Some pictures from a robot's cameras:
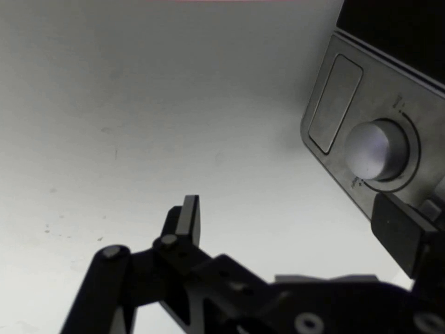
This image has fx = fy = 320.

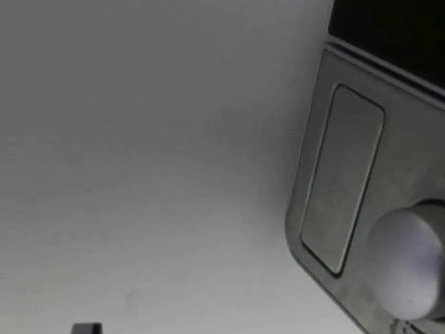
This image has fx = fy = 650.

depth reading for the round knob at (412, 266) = 17 centimeters
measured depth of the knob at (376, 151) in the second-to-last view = 16 centimeters
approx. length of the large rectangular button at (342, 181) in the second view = 6 centimeters
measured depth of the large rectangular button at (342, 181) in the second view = 21 centimeters
